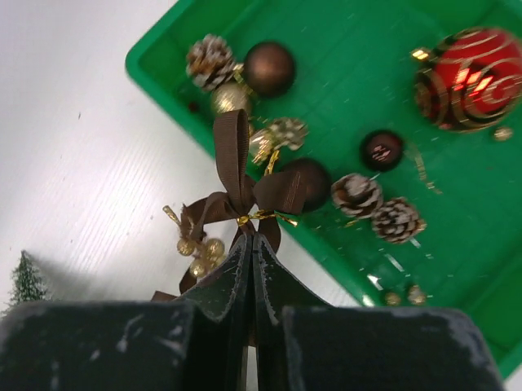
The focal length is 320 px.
Between the red ornament at (468, 85) and the brown ball at (269, 65), the one that comes first in depth is the red ornament.
The true width of the brown ball at (269, 65) is two inches.
In camera coordinates, the green tray at (351, 45) has a depth of twelve inches.
